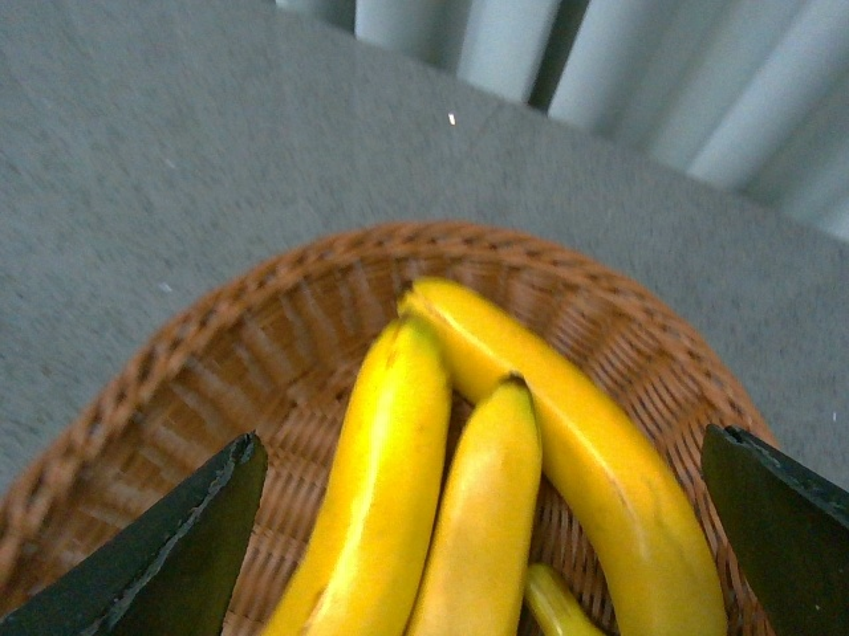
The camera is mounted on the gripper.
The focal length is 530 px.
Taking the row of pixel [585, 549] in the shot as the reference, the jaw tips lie above it.
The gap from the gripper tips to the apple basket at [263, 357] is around 0.146 metres.
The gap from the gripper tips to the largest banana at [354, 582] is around 0.077 metres.
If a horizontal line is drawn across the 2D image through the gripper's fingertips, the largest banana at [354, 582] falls below it.
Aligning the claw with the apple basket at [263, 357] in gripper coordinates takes 0.077 metres left and 0.055 metres down.
